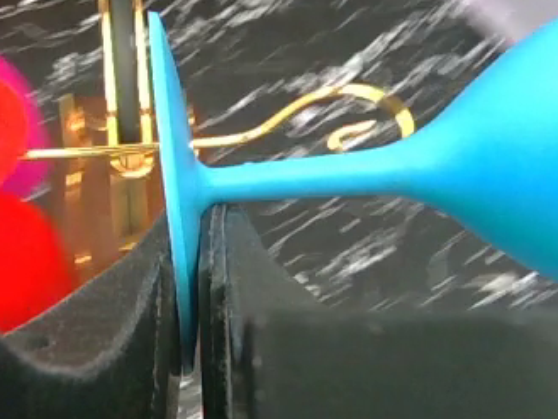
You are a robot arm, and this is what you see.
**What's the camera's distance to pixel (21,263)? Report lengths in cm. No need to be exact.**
33 cm.

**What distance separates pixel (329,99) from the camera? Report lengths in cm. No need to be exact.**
66 cm.

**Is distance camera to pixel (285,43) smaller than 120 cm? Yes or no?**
Yes.

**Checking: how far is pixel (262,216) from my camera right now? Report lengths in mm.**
576 mm.

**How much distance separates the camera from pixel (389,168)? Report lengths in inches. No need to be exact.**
6 in.

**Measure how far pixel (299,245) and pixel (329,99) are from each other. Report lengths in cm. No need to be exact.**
17 cm.

